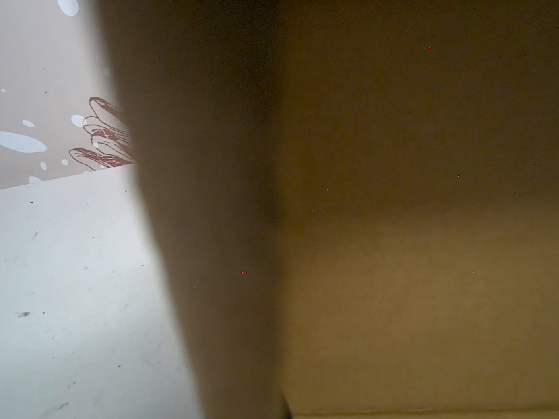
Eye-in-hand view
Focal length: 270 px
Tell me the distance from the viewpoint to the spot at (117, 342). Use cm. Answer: 16.4 cm
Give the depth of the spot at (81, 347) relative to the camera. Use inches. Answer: 6.3 in
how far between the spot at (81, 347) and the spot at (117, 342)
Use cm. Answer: 2.4 cm
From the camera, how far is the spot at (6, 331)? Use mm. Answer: 168 mm
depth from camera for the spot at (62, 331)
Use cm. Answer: 16.9 cm
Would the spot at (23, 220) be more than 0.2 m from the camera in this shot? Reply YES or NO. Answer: YES
